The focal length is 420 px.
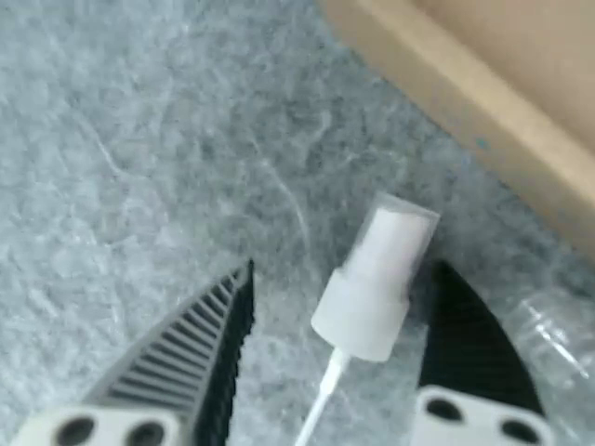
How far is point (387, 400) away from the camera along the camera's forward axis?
12.8 centimetres

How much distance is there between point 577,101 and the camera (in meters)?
0.107

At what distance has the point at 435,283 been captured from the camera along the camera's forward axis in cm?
11.9

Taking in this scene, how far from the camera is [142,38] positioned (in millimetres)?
138

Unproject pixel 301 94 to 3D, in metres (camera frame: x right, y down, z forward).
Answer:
(0.002, -0.041, 0.129)

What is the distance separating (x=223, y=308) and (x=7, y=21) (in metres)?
0.131

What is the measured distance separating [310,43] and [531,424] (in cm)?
10.9

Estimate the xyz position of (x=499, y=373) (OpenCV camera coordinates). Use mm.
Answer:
(41, 30, 85)

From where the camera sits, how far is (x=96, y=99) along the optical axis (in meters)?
0.145

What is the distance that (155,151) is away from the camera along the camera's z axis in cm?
14.2

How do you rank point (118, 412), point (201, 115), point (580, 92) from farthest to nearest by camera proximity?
point (201, 115)
point (580, 92)
point (118, 412)

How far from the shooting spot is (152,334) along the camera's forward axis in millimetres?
97

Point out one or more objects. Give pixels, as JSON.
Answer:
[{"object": "box wall", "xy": [483, 101]}]

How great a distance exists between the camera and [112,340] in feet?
0.503

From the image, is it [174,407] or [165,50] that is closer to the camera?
[174,407]

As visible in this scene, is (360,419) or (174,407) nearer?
(174,407)

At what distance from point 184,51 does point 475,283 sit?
0.115 m

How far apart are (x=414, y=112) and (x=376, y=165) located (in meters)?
0.018
